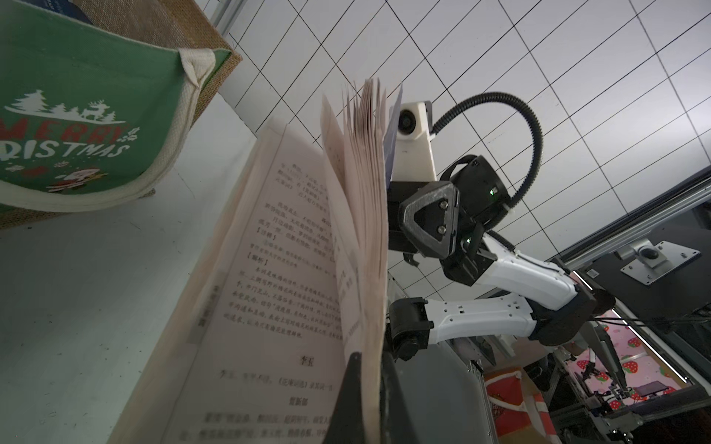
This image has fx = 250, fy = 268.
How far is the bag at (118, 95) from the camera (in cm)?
17.3
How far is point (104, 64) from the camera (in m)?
0.16
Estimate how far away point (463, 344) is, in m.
0.81
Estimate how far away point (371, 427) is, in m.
0.06
